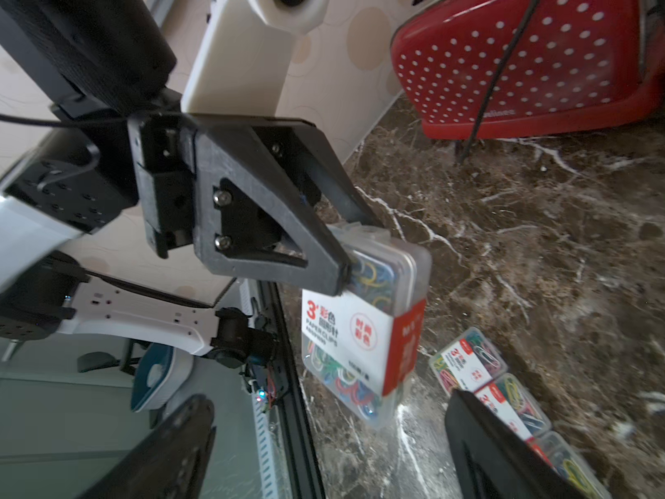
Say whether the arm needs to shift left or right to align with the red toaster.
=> Should be right.
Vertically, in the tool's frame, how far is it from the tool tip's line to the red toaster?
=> Shift 11.0 cm up to line up.
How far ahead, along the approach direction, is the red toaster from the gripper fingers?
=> 25.6 cm along the approach axis.
